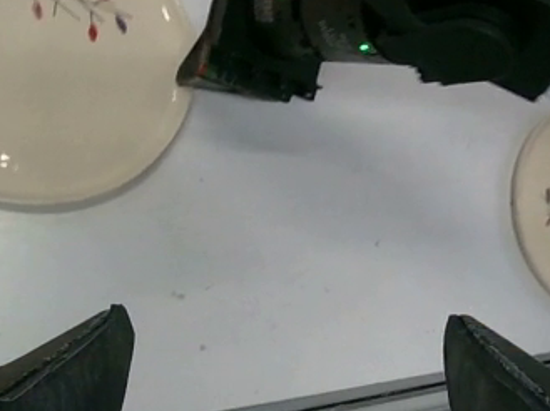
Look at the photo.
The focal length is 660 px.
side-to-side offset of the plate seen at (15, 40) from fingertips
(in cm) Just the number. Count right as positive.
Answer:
-18.9
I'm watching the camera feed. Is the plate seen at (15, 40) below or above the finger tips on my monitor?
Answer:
above
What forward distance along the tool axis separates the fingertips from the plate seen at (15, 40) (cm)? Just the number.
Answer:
28.5
